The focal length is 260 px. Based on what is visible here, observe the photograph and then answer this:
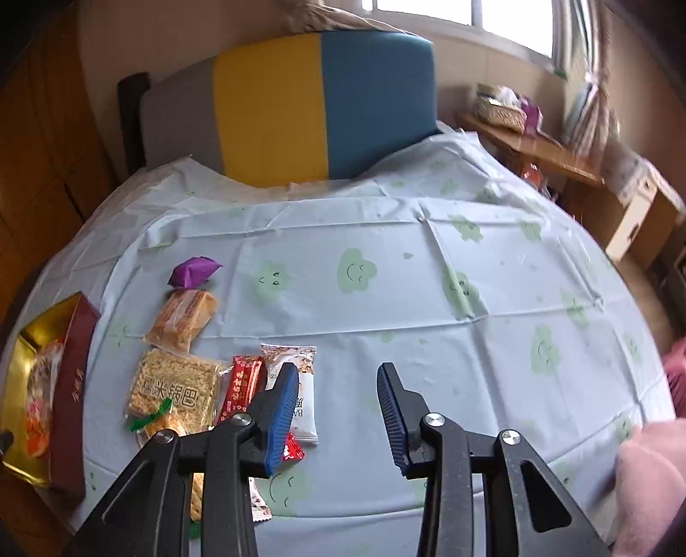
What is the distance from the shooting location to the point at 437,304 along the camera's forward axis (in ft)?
0.876

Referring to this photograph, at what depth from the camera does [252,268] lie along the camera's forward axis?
0.313 m

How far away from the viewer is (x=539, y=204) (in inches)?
15.82

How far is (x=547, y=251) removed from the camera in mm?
307

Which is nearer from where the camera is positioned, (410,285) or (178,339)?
(178,339)

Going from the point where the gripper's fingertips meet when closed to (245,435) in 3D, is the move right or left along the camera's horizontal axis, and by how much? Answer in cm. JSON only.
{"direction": "left", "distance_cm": 2.9}

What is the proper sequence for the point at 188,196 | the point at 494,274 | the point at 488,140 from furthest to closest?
the point at 488,140, the point at 188,196, the point at 494,274

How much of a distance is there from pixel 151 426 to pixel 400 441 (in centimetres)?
20.1

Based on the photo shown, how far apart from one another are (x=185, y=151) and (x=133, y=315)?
2.641ft

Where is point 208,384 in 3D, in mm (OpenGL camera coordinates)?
(-112, -74, -201)

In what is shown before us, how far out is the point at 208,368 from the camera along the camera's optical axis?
0.691 feet

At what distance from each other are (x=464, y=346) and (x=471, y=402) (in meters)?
0.058

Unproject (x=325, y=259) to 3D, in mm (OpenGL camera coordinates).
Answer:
(-14, 48, -316)

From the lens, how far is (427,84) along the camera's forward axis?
60.4 centimetres

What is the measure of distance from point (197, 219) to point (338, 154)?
580 mm

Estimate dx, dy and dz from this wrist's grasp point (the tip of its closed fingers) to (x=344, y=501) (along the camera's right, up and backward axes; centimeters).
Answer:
(0.4, -11.5, -2.6)

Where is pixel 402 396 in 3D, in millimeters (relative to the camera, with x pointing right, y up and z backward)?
(25, -37, -93)

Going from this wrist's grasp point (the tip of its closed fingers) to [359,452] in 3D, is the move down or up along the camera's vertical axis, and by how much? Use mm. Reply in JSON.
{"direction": "down", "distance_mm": 84}

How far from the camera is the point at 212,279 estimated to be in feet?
1.003

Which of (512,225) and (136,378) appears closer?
(136,378)

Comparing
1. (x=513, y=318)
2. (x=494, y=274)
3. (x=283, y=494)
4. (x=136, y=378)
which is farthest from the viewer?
(x=494, y=274)

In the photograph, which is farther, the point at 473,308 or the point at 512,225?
the point at 512,225

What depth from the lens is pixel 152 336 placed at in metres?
0.231

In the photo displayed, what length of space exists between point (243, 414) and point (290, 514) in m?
0.143

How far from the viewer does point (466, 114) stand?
0.819 meters

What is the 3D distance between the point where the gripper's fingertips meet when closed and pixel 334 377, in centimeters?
10.1

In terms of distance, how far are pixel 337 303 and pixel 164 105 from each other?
40.84 inches
